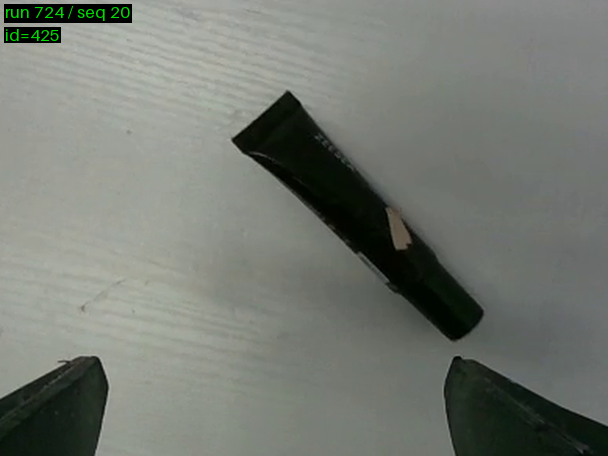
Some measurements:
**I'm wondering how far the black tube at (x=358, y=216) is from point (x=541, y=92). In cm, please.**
7.0 centimetres.

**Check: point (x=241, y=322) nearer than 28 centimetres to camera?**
Yes.

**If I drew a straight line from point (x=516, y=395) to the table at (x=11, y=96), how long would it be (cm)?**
18.9 centimetres.

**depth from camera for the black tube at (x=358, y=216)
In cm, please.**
20.2 centimetres.

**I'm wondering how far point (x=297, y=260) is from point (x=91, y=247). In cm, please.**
7.4 centimetres.

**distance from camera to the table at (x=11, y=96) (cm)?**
21.2 centimetres.

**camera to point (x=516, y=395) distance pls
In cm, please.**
11.0 centimetres.

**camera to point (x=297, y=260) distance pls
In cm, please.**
21.5 centimetres.

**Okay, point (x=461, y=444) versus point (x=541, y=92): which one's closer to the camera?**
Point (x=461, y=444).

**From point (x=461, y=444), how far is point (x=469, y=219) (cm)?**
9.5 centimetres.

